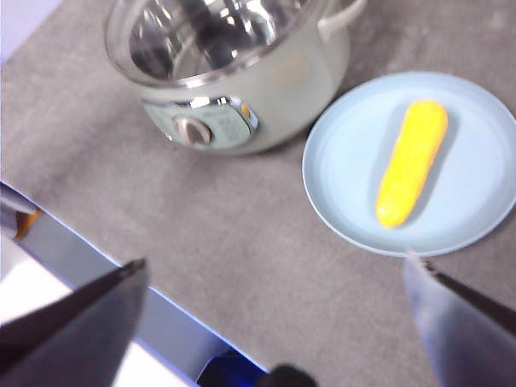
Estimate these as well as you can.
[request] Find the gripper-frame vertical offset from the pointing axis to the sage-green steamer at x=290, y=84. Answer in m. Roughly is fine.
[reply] Up 0.04m
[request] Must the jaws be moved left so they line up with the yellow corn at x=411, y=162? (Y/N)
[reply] N
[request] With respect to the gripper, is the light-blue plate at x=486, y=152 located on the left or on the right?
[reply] Right
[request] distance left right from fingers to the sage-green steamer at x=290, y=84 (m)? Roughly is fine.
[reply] Right 0.01m
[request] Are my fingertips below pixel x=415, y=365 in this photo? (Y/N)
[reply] N
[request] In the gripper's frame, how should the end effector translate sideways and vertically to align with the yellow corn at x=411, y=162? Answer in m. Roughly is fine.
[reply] Right 0.12m; down 0.03m
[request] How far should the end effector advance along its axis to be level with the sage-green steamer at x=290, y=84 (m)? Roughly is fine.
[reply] About 0.26m
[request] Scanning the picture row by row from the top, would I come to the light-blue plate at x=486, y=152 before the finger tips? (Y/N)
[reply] Y
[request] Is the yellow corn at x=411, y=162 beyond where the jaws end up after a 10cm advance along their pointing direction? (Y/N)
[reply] Y
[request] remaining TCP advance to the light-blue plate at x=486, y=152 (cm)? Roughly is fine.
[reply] About 24cm
